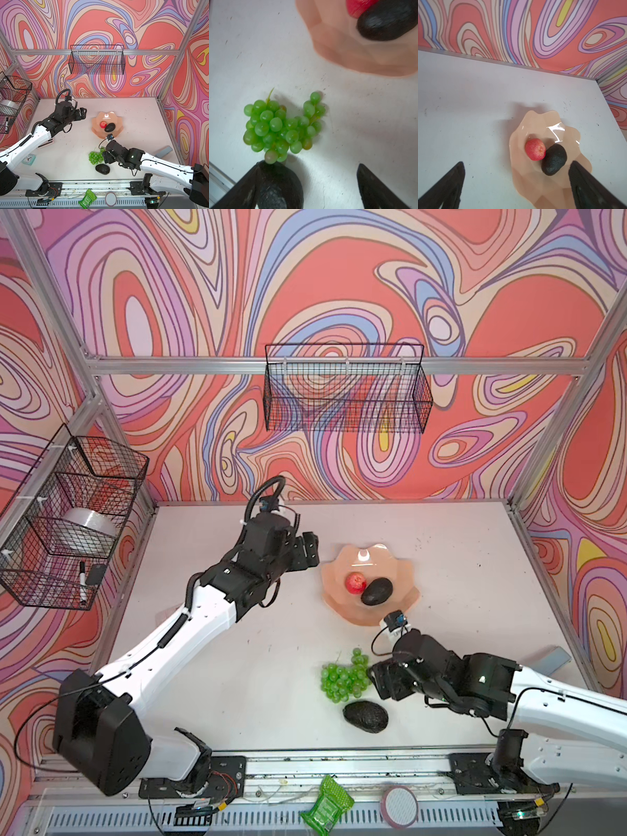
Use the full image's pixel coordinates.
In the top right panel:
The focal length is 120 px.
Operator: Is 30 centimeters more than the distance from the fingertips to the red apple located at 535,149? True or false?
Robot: True.
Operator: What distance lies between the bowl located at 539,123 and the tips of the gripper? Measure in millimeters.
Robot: 297 millimeters.
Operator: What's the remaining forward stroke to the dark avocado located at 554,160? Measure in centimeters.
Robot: 15.6 centimeters.
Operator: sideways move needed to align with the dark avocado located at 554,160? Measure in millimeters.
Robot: Right by 106 millimeters.
